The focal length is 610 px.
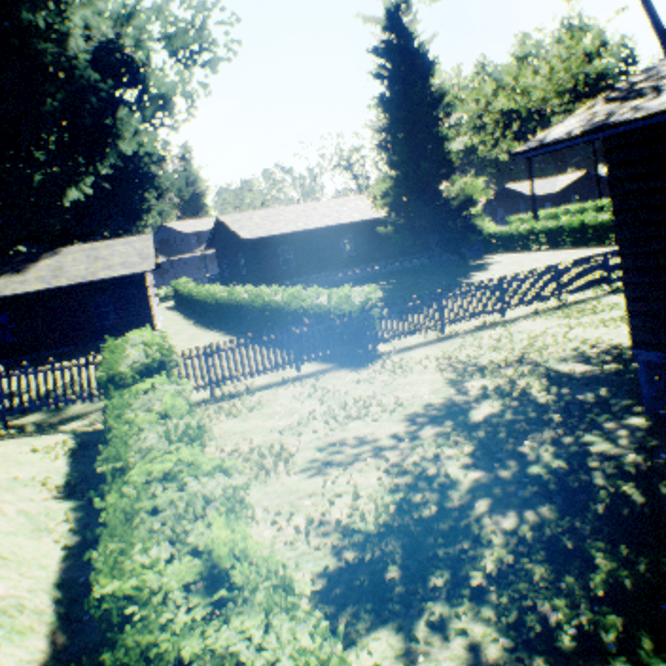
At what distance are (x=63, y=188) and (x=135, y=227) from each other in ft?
105

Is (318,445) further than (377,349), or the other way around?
(377,349)

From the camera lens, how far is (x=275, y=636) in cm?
305

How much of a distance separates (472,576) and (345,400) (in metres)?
7.43

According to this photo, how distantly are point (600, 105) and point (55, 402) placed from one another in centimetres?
1345

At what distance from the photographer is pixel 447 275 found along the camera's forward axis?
3835 centimetres

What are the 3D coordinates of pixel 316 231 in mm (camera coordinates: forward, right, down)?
(44471, -1194, -7658)

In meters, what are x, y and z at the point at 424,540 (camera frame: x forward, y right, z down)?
(7.32, 1.07, 2.39)

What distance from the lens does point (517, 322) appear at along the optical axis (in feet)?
63.0

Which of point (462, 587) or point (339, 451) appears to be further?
point (339, 451)

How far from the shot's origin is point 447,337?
18780mm

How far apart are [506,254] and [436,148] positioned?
10.1 m

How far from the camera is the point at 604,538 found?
21.5 feet

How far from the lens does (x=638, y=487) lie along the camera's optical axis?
25.2 ft

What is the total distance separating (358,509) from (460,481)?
4.97 feet

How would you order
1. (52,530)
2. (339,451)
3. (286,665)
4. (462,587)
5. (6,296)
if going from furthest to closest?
1. (6,296)
2. (339,451)
3. (52,530)
4. (462,587)
5. (286,665)

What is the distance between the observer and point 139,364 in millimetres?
10745

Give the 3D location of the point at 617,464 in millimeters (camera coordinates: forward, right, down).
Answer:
(8225, 3769, 1703)

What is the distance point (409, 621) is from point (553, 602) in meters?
1.32

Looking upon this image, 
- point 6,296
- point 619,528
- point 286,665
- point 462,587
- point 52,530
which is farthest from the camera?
point 6,296

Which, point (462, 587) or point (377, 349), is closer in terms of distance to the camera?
point (462, 587)

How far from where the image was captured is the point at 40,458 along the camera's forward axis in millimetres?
11371

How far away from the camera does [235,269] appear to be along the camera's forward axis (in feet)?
154
